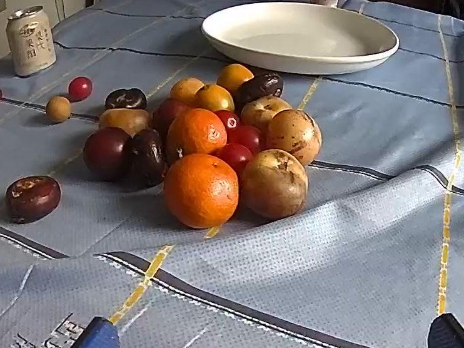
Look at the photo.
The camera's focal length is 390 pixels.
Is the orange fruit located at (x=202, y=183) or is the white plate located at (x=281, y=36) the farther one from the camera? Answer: the white plate
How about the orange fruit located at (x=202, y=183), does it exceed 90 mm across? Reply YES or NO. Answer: NO
